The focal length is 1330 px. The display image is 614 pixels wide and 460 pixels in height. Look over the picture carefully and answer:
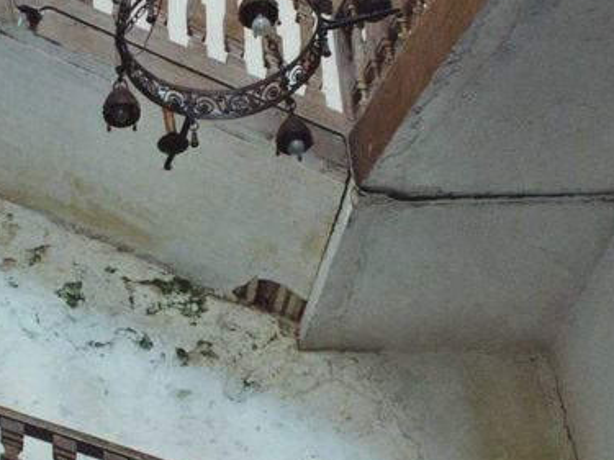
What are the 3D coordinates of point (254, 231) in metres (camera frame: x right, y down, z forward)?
(-0.23, 0.01, 5.92)

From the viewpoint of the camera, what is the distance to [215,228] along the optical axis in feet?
19.7

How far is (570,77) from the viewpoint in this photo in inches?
184

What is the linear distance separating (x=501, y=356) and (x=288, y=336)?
1014 millimetres

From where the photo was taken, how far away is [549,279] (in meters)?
5.96

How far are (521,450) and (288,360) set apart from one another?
1.11 m

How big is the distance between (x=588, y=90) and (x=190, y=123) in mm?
1426

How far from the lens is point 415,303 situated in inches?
235

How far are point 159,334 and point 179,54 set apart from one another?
4.27 feet

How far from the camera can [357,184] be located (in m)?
5.30

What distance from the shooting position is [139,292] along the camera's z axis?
6165 millimetres

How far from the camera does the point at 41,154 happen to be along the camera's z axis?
6.06 meters

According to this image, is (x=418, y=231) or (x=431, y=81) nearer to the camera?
(x=431, y=81)

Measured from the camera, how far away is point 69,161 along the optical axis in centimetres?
604

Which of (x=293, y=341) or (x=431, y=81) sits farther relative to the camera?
(x=293, y=341)

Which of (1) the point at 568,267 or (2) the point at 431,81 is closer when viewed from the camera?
(2) the point at 431,81

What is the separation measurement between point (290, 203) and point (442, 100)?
1.12 meters

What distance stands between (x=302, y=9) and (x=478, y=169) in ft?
3.15

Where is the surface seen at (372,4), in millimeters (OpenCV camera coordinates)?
(181, -645, 3971)

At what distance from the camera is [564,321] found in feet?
20.4

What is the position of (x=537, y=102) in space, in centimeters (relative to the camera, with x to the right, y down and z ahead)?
(79, -43, 481)
